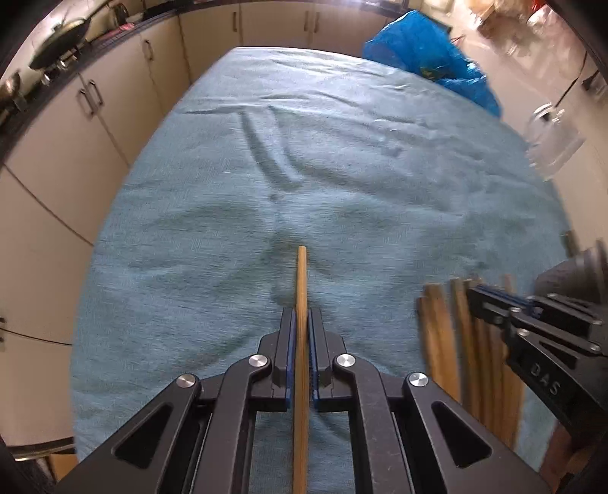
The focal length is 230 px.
Which object has the greater depth, the surface at (218, 143) or the surface at (216, 205)?
the surface at (218, 143)
Which object has the greater depth, the surface at (376, 380) or the surface at (106, 255)?
the surface at (106, 255)
Which object has the greater depth, the surface at (198, 192) or the surface at (190, 288)?
the surface at (198, 192)
So how far away from us is the surface at (265, 257) in this picture, in centimetres?
roughly 14.0 centimeters
